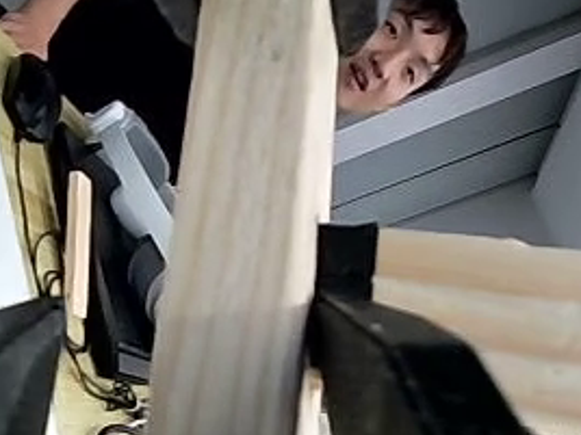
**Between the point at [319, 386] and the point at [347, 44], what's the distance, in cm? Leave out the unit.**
6.0

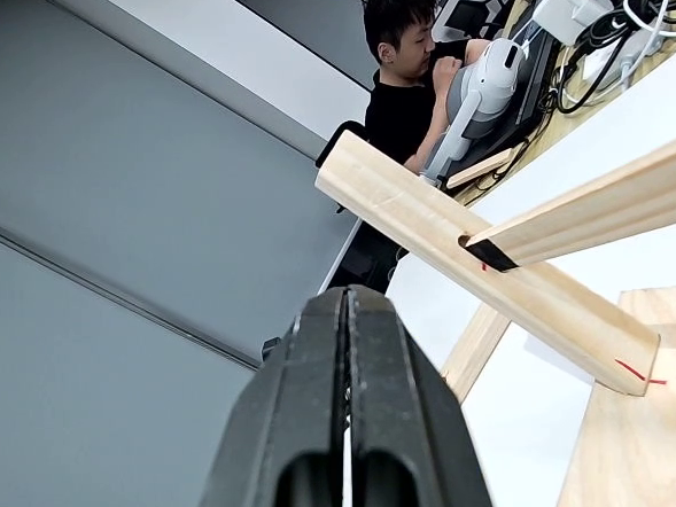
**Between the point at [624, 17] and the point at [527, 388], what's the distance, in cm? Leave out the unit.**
42.5

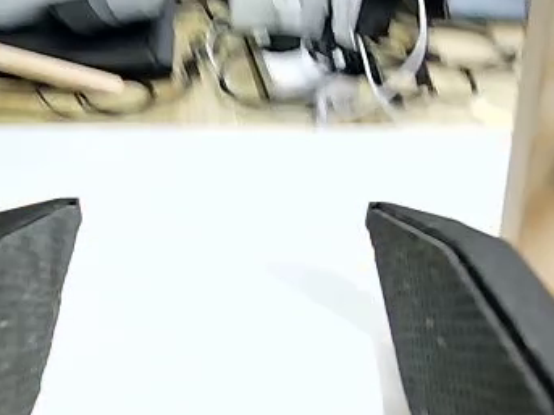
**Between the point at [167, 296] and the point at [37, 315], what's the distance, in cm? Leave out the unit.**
21.9

